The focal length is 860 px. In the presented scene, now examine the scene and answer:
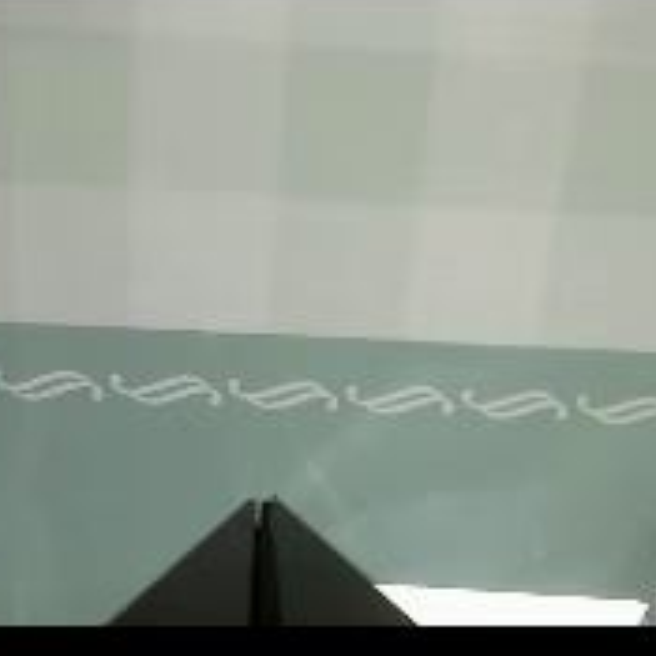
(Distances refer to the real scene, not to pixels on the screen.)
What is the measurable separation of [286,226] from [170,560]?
4.92 inches

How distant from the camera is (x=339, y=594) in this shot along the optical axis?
0.464 feet

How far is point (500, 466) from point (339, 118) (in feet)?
0.436

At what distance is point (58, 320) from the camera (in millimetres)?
263

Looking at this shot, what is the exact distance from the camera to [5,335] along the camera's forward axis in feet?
0.861

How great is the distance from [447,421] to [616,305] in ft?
0.217

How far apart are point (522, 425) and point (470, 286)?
0.180 feet

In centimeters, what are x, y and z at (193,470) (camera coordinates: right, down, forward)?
(-4.6, 4.8, 28.7)

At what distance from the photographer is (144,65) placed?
24.2 centimetres

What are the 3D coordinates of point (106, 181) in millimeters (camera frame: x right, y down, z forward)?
(-65, -43, 252)

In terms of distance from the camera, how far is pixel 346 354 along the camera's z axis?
11.10 inches

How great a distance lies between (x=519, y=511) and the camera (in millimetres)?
311

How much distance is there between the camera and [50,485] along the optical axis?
28.1 cm

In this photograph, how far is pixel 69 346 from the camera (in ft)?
0.875

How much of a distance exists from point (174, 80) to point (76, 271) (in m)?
0.064

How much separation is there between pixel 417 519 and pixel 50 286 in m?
0.150

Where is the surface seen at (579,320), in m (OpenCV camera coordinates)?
(0.082, -0.002, 0.290)

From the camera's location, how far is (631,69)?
10.41 inches
